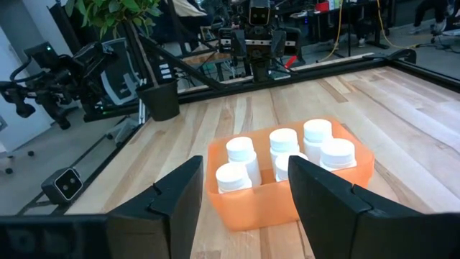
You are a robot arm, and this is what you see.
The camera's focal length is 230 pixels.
Would it be false to say the white cap near (x=317, y=126) is to the right of the bottle near (x=241, y=154) from the camera's view?
A. yes
B. no
B
If someone pokes the left side of the white cap near (x=317, y=126) from the camera's perspective, does it slide closer or farther with respect to the bottle near (x=241, y=154)?
A. closer
B. farther
B
